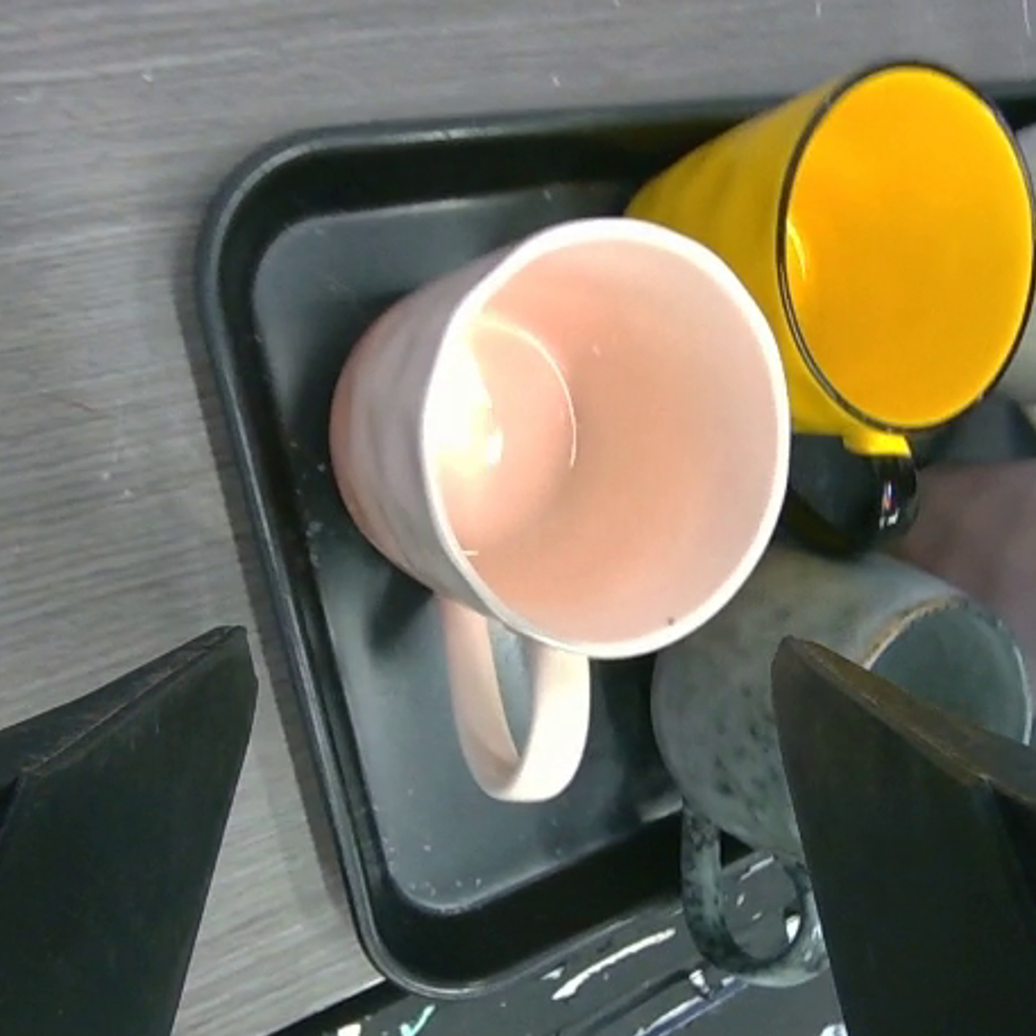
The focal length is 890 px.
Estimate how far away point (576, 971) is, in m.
0.30
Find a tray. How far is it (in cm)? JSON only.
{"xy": [474, 889], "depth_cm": 27.8}
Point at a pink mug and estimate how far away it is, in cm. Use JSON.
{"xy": [561, 425], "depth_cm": 26.2}
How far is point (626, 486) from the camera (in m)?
0.24
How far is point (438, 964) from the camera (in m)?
0.26
